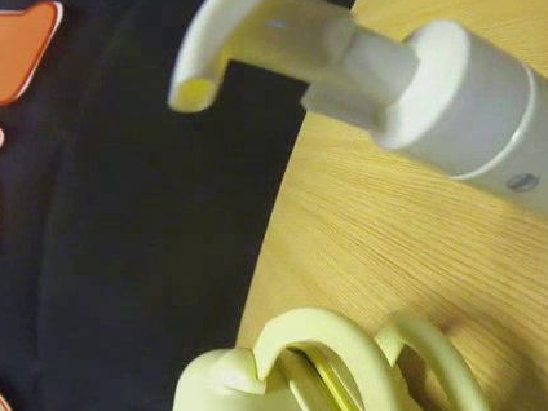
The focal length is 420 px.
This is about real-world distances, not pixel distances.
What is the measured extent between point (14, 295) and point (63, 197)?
0.176m

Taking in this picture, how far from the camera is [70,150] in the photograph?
20.56 inches

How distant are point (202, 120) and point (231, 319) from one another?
35.0 centimetres

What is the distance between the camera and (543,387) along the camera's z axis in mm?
170

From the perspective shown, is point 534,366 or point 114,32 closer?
point 534,366

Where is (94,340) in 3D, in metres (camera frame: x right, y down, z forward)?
(-0.281, 0.212, 0.556)

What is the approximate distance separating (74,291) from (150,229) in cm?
15.3

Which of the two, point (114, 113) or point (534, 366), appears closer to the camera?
point (534, 366)

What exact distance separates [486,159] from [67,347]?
24.58 inches

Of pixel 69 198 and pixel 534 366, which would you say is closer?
pixel 534 366

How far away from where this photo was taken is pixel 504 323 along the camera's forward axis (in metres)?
0.213

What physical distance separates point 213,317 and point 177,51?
45.5cm

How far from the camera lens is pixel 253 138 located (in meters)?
0.624

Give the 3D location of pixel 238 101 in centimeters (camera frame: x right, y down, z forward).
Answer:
(-5.8, -17.7, 60.4)

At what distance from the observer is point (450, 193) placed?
0.966 feet

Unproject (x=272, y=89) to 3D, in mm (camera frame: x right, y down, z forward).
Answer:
(-10, -203, 620)

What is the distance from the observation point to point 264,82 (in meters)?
0.614

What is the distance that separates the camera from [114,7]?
499 mm

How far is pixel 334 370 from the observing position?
19.1 cm

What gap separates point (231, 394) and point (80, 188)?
446mm

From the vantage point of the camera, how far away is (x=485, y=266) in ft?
0.794
